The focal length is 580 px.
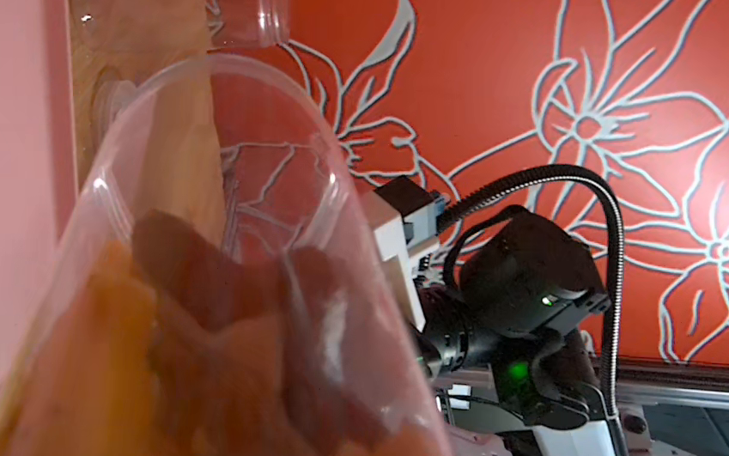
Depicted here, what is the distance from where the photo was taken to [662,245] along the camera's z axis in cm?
91.2

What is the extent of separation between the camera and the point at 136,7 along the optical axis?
0.387m

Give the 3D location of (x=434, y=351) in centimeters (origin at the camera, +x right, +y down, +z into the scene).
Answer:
(4.5, 8.3, 48.6)

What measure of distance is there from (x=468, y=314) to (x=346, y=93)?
0.369 m

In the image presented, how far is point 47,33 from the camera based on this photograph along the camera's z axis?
0.246 metres

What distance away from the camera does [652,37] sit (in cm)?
74.6

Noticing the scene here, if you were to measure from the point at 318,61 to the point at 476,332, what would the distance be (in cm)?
38.9

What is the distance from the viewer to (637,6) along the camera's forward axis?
28.49 inches

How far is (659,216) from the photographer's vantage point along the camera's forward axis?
887mm

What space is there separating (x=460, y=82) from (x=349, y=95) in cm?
13.6

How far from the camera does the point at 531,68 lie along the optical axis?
760 millimetres

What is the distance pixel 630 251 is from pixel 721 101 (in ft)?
0.701

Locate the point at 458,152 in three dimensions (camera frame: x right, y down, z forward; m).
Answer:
(0.115, -0.099, 0.822)

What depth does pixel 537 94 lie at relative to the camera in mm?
780

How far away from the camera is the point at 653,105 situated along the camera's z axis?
0.794 metres

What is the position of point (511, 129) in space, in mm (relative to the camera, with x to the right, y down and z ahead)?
(176, -124, 805)

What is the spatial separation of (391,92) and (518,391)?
378mm
